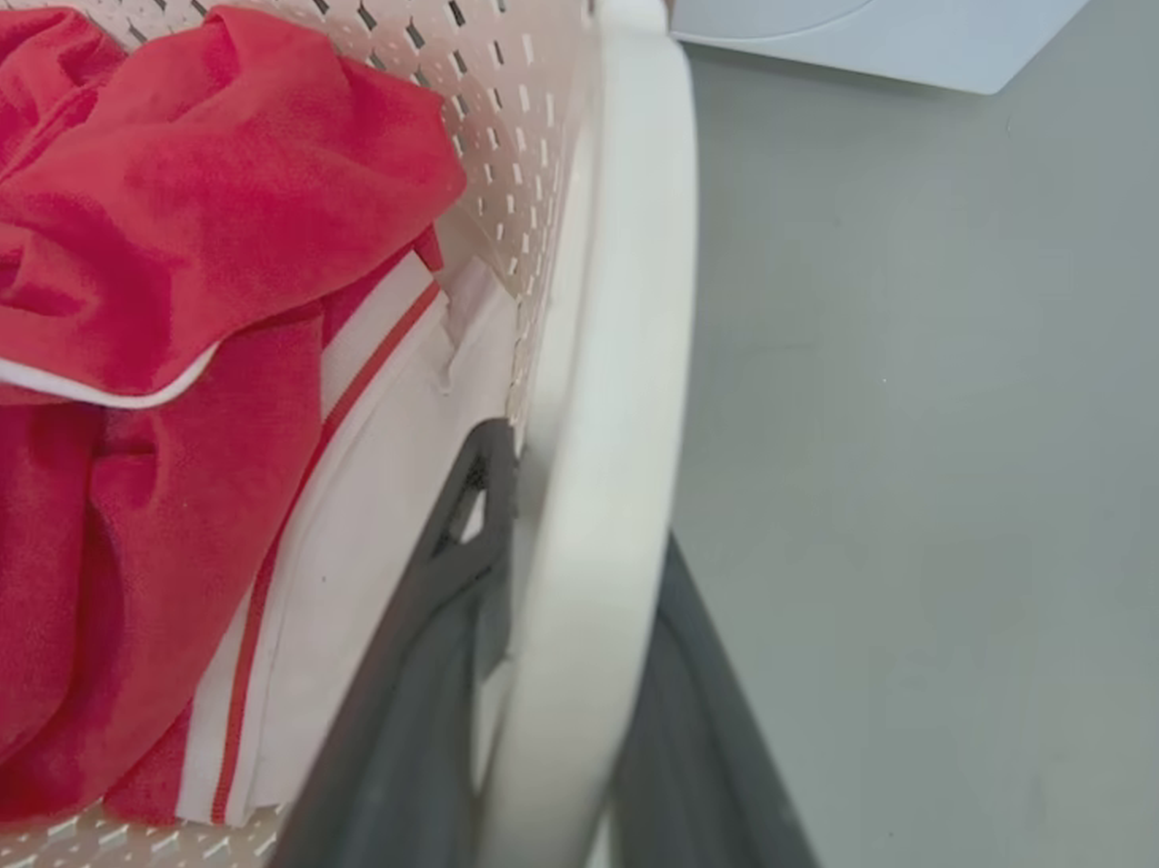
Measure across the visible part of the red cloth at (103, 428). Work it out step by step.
Physical size ≈ 19.4 cm
Opposite edges: (93, 801), (115, 46)
Size in pixels = √((115 - 93)² + (801 - 46)²) = 755 px
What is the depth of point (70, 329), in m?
0.164
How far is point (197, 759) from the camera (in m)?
0.200
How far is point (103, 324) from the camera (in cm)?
16.7
